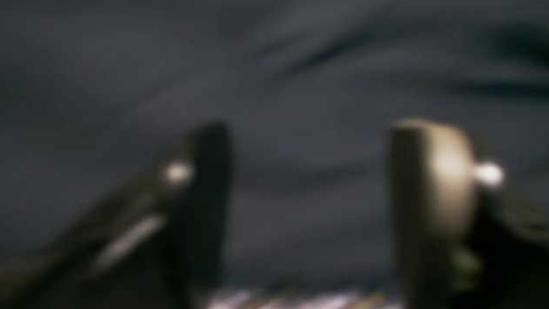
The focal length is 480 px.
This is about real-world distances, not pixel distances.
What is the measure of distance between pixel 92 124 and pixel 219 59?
0.060m

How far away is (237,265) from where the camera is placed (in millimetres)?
180

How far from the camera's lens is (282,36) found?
0.225 metres

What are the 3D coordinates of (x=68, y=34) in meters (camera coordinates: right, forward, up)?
(-0.081, 0.201, 0.047)

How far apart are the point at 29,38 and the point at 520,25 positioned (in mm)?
251

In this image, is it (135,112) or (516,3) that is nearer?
(135,112)

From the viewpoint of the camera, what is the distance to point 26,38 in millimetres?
196

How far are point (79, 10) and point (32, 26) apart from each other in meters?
0.019

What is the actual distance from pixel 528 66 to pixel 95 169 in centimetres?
22.9

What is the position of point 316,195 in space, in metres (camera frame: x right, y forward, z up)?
(0.017, 0.190, -0.017)

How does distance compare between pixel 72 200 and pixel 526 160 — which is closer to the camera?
pixel 72 200

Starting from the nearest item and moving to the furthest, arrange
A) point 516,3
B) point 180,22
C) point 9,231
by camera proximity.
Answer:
point 9,231, point 180,22, point 516,3

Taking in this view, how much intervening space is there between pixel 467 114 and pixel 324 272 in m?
0.116

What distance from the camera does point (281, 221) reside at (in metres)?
0.181

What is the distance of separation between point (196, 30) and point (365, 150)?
91 millimetres

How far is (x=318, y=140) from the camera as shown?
8.09 inches

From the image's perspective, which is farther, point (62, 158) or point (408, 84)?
point (408, 84)

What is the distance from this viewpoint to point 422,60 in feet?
0.791

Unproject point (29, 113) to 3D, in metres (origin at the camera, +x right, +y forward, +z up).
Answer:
(-0.090, 0.185, 0.015)

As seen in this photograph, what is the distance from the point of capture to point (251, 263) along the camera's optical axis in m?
0.180

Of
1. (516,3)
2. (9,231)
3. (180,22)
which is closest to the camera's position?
(9,231)

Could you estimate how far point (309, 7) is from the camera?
9.28 inches

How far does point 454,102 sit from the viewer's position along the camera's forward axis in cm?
23.6
